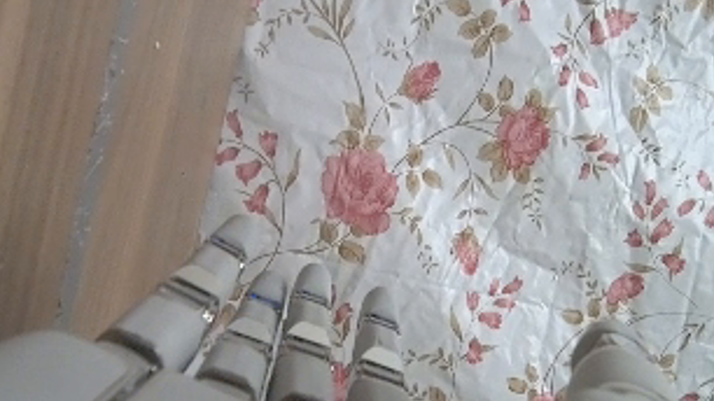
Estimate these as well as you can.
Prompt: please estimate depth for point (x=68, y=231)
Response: Somewhere near 23.8 cm.

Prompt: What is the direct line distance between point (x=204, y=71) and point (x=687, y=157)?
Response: approx 49.3 cm

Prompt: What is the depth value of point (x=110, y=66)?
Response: 25.0 cm.

